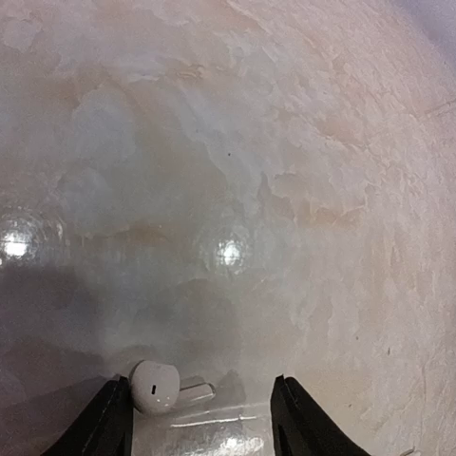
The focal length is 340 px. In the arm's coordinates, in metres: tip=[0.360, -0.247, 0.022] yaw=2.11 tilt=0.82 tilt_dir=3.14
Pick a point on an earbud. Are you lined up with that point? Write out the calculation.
Earbud: at (156, 389)
Going straight down, the gripper lands at: (184, 387)
Gap right in the image ≈ -0.010 m
Gap up in the image ≈ 0.000 m
Image right, in the arm's axes = (cos(yaw), sin(yaw)) = (cos(2.11), sin(2.11)) = (-0.513, 0.858)
Image up, in the arm's axes = (-sin(yaw), cos(yaw)) = (-0.858, -0.513)
Move = gap right · image right + gap up · image up = -0.010 · (-0.513, 0.858) + 0.000 · (-0.858, -0.513) = (0.005, -0.009) m
Target = tip + move = (0.360, -0.247) + (0.005, -0.009) = (0.365, -0.256) m
Length of the move = √(0.005² + (-0.009)²) = 0.010 m
Lined up (within 0.02 m)? 0.010 < 0.02, so yes
